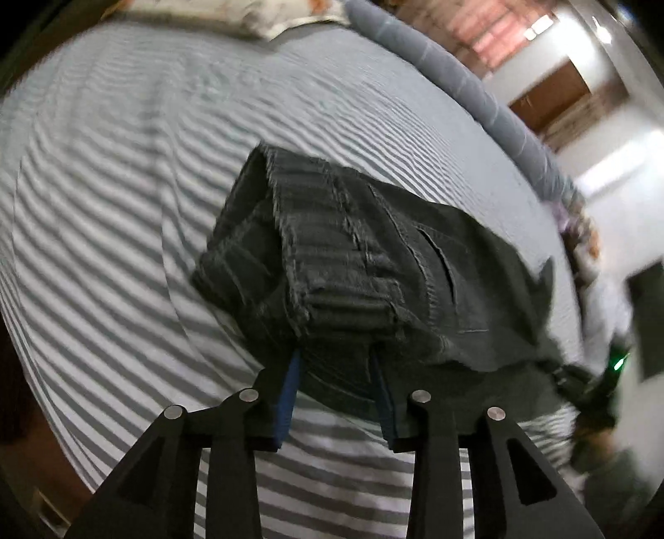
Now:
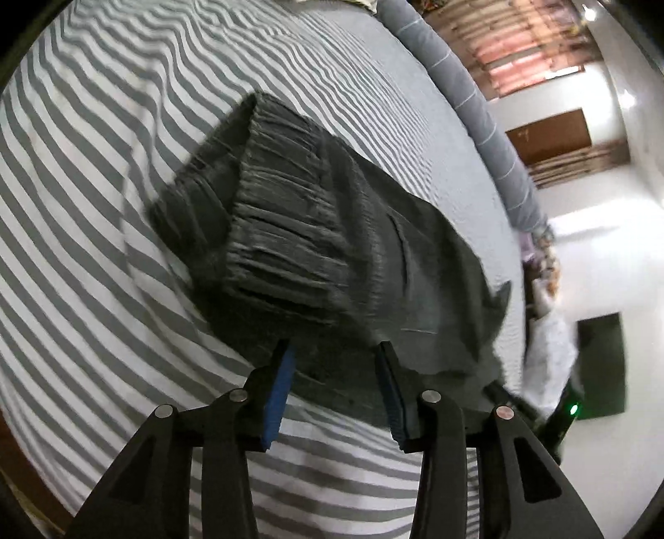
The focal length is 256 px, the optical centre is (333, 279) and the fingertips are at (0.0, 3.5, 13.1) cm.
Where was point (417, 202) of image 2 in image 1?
[440, 209]
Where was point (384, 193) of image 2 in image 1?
[406, 210]
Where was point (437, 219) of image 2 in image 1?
[462, 219]
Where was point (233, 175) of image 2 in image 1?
[262, 229]
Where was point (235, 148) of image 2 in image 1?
[257, 204]
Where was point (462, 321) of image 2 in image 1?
[511, 312]
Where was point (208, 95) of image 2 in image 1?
[216, 158]
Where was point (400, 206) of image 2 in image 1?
[424, 217]
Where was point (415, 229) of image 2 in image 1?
[444, 236]
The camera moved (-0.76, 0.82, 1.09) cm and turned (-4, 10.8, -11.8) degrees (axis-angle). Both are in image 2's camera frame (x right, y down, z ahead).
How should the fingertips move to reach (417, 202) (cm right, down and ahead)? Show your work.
Match in image 1: (440, 209)
Lens distortion: too large to triangulate
Depth: about 26.3 cm
Right of the camera: about 9.3 cm
Down from the camera: about -8.5 cm
Offset = (right, down, depth) - fingertips = (9.3, -8.5, 26.3) - (0.0, 3.5, 13.1) = (9.3, -12.0, 13.2) cm
Between the fingers? no
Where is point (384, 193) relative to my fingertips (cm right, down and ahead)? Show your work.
Match in image 1: (406, 210)
Lens distortion: too large to triangulate
Depth: about 23.8 cm
Right of the camera: about 5.0 cm
Down from the camera: about -8.4 cm
Offset = (right, down, depth) - fingertips = (5.0, -8.4, 23.8) - (0.0, 3.5, 13.1) = (5.0, -11.9, 10.7) cm
Between the fingers? no
